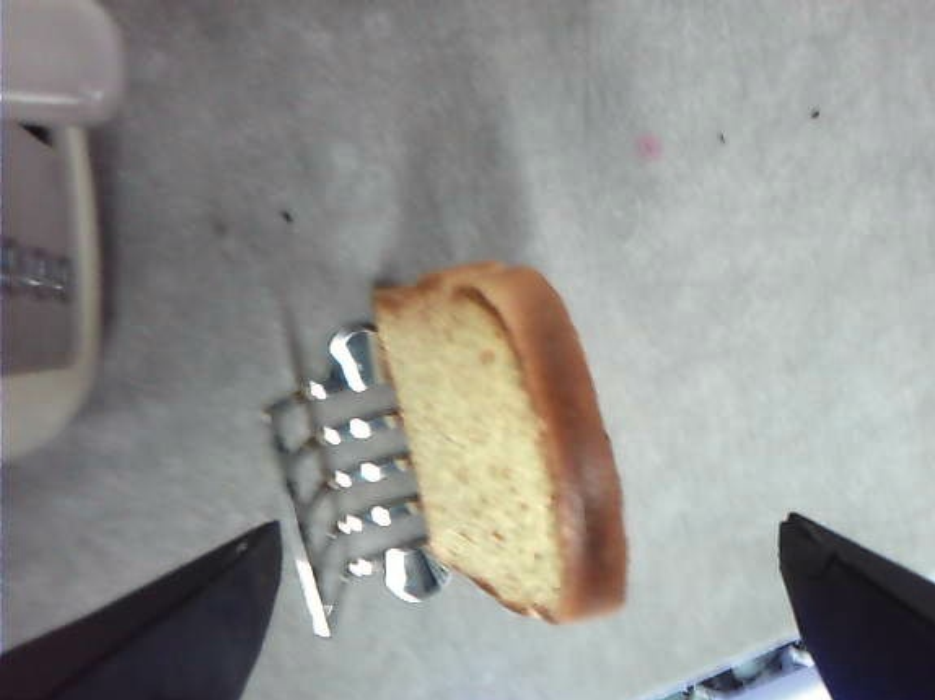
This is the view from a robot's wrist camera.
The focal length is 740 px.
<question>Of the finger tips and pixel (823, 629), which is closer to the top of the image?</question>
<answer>the finger tips</answer>
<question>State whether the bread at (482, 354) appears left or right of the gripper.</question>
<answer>left</answer>
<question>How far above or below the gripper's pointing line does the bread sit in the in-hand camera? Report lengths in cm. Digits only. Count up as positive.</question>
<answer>1.0</answer>
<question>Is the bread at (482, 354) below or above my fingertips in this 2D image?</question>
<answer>above</answer>
